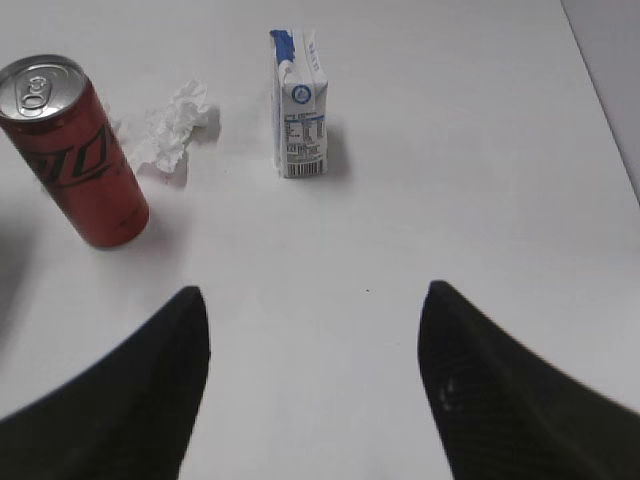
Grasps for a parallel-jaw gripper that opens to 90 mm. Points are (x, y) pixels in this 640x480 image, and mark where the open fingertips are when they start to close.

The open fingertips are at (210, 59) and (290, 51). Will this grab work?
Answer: No

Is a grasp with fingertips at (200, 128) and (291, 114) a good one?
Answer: No

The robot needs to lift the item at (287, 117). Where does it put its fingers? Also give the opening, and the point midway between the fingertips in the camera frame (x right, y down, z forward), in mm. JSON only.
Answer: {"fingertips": [[261, 91], [331, 82]], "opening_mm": 55, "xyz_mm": [-20, -104, 378]}

